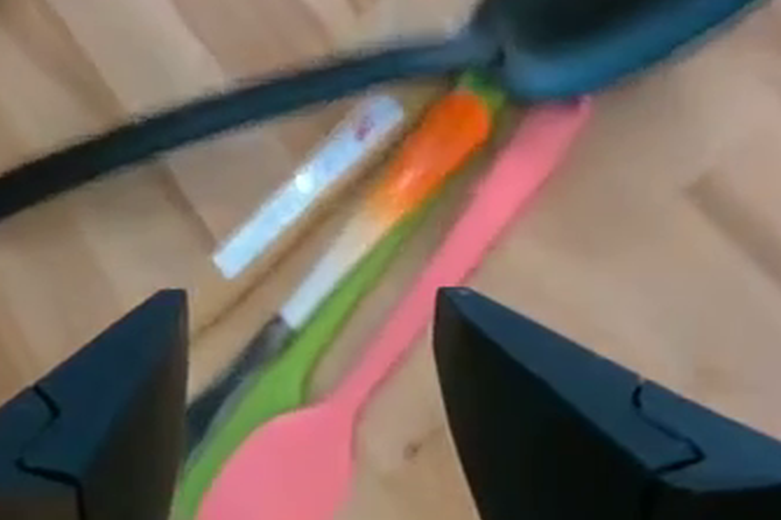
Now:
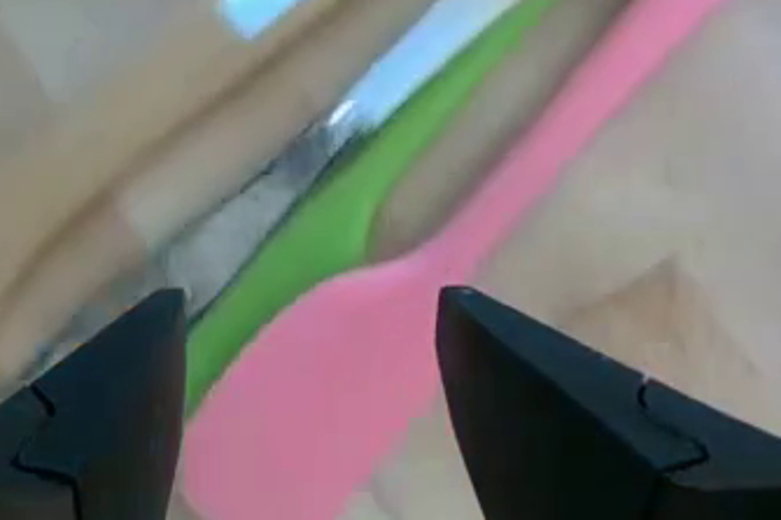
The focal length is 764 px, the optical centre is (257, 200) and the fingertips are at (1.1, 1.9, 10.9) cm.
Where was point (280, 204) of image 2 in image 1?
[252, 374]
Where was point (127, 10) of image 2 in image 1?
[173, 266]
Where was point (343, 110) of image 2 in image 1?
[283, 316]
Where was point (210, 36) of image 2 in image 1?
[215, 277]
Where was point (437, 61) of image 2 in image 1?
[332, 284]
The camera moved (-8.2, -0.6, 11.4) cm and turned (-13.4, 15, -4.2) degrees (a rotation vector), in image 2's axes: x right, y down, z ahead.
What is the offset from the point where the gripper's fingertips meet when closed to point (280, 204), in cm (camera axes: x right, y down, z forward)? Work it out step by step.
In image 1: (252, 374)
Lens distortion: small
With the camera's turn undone = (252, 374) rotated by (13.4, -15, 4.2) degrees = (42, 186)
Parallax in x = 42 - 280 = -238 px
Pixels from centre = 42 - 257 = -215 px
Depth = (focal length × move right - pixels from centre × move ahead) / parallax = (764 × (-8.2) - (-215) × 11.4) / (-238) = (-6264.8 - (-2451)) / (-238) = -3813.8 / (-238) = 16.0 cm
Right of the camera = (x - centre x) × depth / focal length = (280 - 257) × 16.0 / 764 = 0.5 cm
Down from the camera = (y - centre y) × depth / focal length = (204 - 200) × 16.0 / 764 = 0.1 cm
From the fingertips = (right, down, depth) - fingertips = (0.5, 0.1, 16.0) - (1.1, 1.9, 10.9) = (-0.6, -1.8, 5.1) cm
Between the fingers? no
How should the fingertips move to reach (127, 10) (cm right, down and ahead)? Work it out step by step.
In image 1: (173, 266)
Lens distortion: small
With the camera's turn undone = (173, 266) rotated by (13.4, -15, 4.2) degrees = (-41, 69)
Parallax in x = -41 - 127 = -168 px
Pixels from centre = -41 - 257 = -298 px
Depth = (focal length × move right - pixels from centre × move ahead) / parallax = (764 × (-8.2) - (-298) × 11.4) / (-168) = (-6264.8 - (-3397.2)) / (-168) = -2867.6 / (-168) = 17.1 cm
Right of the camera = (x - centre x) × depth / focal length = (127 - 257) × 17.1 / 764 = -2.9 cm
Down from the camera = (y - centre y) × depth / focal length = (10 - 200) × 17.1 / 764 = -4.3 cm
From the fingertips = (right, down, depth) - fingertips = (-2.9, -4.3, 17.1) - (1.1, 1.9, 10.9) = (-4.0, -6.2, 6.2) cm
Between the fingers? no
